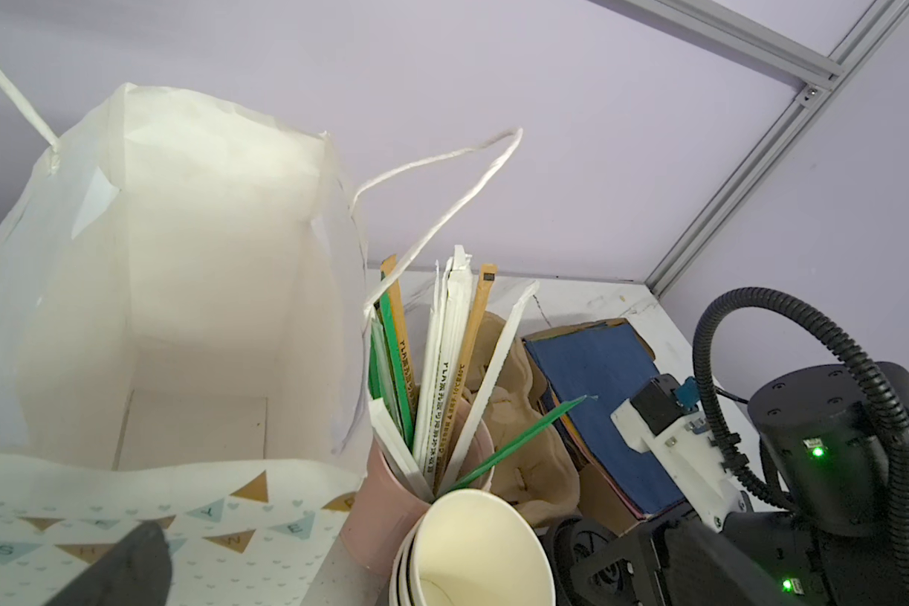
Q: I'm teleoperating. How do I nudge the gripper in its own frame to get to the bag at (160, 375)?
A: left: 22.7 cm; down: 17.8 cm; forward: 27.7 cm
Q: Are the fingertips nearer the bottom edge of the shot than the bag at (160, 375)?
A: yes
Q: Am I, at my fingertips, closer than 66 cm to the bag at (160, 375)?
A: yes
